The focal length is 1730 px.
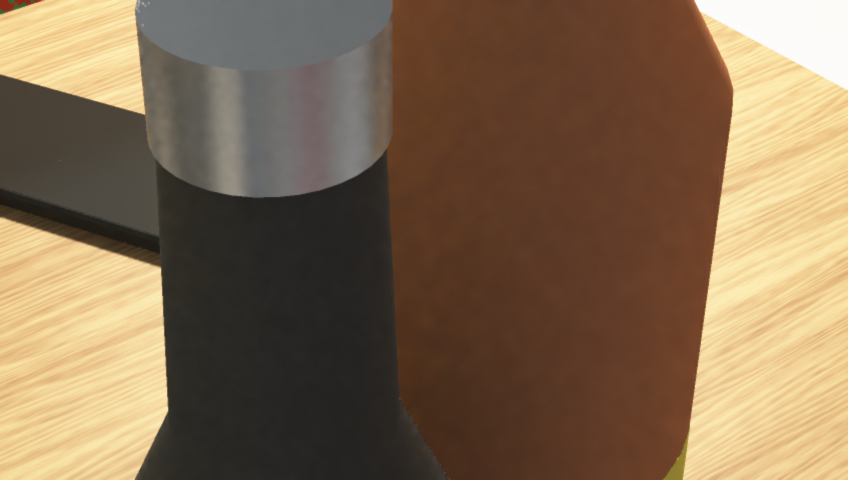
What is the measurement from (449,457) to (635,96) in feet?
0.25

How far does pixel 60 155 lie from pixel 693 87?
44.8 cm

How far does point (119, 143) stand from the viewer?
0.71m

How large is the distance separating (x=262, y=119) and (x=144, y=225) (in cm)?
48.1

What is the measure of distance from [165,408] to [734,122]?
0.29 m

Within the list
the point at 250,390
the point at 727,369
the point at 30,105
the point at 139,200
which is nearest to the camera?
the point at 250,390

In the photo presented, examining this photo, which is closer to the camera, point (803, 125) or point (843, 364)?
point (843, 364)

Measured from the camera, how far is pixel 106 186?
2.254 feet

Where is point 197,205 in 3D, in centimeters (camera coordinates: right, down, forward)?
(-2.7, -0.4, 20.4)

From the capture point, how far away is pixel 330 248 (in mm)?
208

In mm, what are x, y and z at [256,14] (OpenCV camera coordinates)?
(-19, -26, 200)

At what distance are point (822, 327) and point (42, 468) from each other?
28.2 centimetres

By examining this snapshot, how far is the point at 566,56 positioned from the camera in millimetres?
284

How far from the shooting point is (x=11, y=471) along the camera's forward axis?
56.8 cm

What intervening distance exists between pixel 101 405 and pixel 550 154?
0.34m

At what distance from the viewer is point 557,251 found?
0.29 meters

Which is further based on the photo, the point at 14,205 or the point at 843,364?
the point at 14,205

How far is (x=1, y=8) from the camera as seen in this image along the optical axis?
44.57 inches

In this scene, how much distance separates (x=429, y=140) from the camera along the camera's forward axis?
287 mm

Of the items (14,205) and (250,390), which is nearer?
(250,390)

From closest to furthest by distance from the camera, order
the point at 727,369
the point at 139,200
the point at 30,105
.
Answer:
1. the point at 727,369
2. the point at 139,200
3. the point at 30,105

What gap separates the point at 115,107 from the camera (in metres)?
0.73

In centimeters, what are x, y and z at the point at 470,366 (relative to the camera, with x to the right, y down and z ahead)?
(0.8, 2.2, 30.7)
